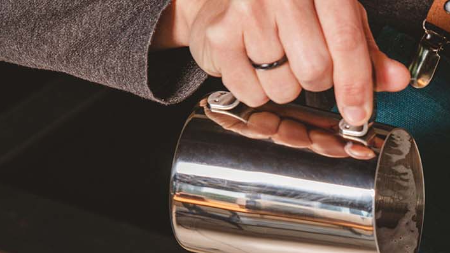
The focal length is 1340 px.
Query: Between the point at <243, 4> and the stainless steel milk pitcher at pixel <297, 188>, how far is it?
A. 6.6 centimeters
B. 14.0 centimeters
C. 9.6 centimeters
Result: C
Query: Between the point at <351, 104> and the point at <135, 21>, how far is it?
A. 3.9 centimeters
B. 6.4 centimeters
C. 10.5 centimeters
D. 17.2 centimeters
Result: D
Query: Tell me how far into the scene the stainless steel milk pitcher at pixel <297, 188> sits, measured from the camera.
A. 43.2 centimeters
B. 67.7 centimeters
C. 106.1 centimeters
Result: B
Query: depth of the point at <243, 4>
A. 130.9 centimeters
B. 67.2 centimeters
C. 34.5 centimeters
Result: B
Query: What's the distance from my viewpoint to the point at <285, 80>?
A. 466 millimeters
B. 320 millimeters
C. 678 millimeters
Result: C
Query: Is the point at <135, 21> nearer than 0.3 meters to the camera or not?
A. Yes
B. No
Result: B
